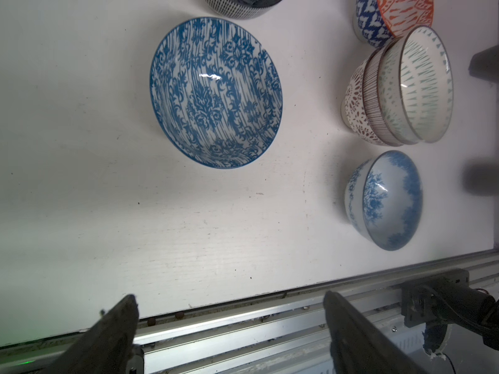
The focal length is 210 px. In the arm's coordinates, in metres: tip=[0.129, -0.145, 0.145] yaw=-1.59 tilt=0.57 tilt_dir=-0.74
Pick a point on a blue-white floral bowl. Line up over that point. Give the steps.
Blue-white floral bowl: pixel (384, 190)
Spot straight below the gripper: (183, 228)
Gap right in the picture: about 0.290 m
Gap up in the picture: about 0.031 m
Picture right, in the arm's axes = (cos(yaw), sin(yaw)) = (cos(-1.59), sin(-1.59)) = (-0.019, -1.000)
Picture up, in the arm's axes = (-sin(yaw), cos(yaw)) = (1.000, -0.019)
Move = gap right * picture right + gap up * picture up = 0.290 * (-0.019, -1.000) + 0.031 * (1.000, -0.019) = (0.025, -0.291) m
New position = tip + move = (0.129, -0.145) + (0.025, -0.291) = (0.154, -0.436) m
Distance to move = sqrt(0.025^2 + (-0.291)^2) = 0.292 m
Lined up before moving (within 0.02 m)? 0.292 >= 0.02, so no
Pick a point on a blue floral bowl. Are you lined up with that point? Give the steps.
Blue floral bowl: pixel (215, 86)
Spot straight below the gripper: (183, 228)
Gap right in the picture: about 0.034 m
Gap up in the picture: about 0.141 m
Picture right, in the arm's axes = (cos(yaw), sin(yaw)) = (cos(-1.59), sin(-1.59)) = (-0.019, -1.000)
Picture up, in the arm's axes = (-sin(yaw), cos(yaw)) = (1.000, -0.019)
Move = gap right * picture right + gap up * picture up = 0.034 * (-0.019, -1.000) + 0.141 * (1.000, -0.019) = (0.140, -0.037) m
New position = tip + move = (0.129, -0.145) + (0.140, -0.037) = (0.269, -0.182) m
Distance to move = sqrt(0.140^2 + (-0.037)^2) = 0.145 m
Lined up (within 0.02 m)? 0.145 >= 0.02, so no
